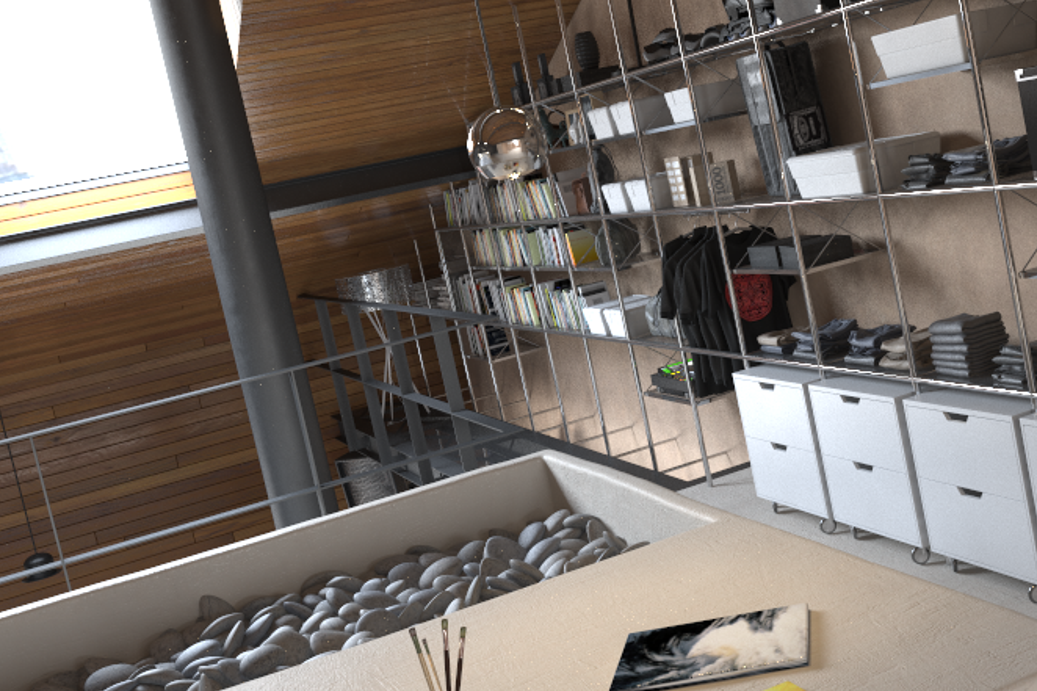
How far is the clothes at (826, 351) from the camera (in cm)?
502.9
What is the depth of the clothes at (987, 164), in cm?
396.6
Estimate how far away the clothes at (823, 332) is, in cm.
503.0
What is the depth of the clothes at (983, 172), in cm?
397.9
